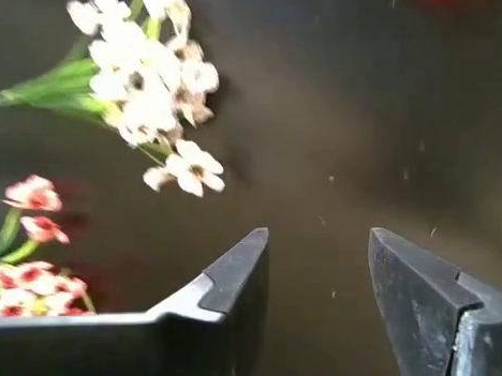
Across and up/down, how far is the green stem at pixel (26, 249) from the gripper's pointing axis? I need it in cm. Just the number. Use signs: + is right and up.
(-26.5, -11.7)
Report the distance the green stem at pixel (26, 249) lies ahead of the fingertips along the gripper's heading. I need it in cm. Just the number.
18.8
